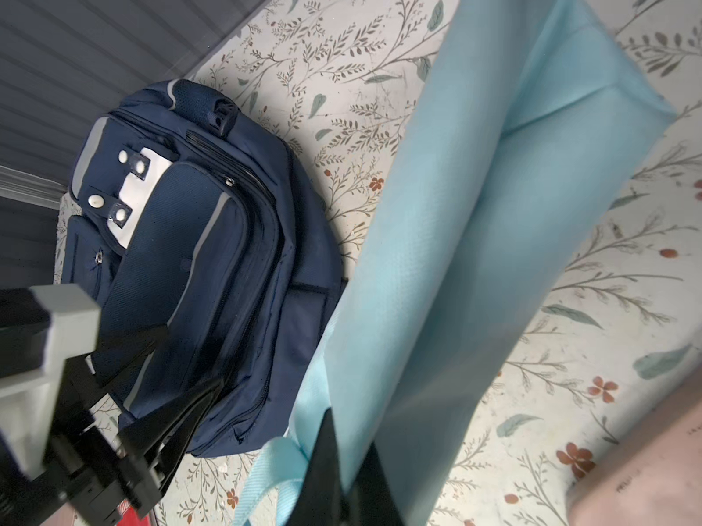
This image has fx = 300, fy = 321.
<question>distance from camera to the spot at column 277, row 153? A rough figure will do. Don't use digits.</question>
<answer>thirty centimetres</answer>
<question>which one is more distant the spot at column 195, row 46 or the spot at column 109, row 256</question>
<answer>the spot at column 195, row 46</answer>
<question>How far away from the viewer does the spot at column 241, row 69 sit? A rough figure will do. Don't use digits.</question>
<answer>forty-three centimetres</answer>
<question>Camera distance of the spot at column 73, row 130? A rough figure will do. Don't use digits.</question>
<answer>sixty centimetres</answer>
<question>What is the distance between the spot at column 277, row 153 and the spot at column 241, row 69, measured point to point? A rough figure will do. Don't use digits.</question>
<answer>twenty-three centimetres</answer>
<question>If I'm looking through this camera, how far away is the spot at column 690, row 137? A rough figure will do. Don't use digits.</question>
<answer>nineteen centimetres</answer>
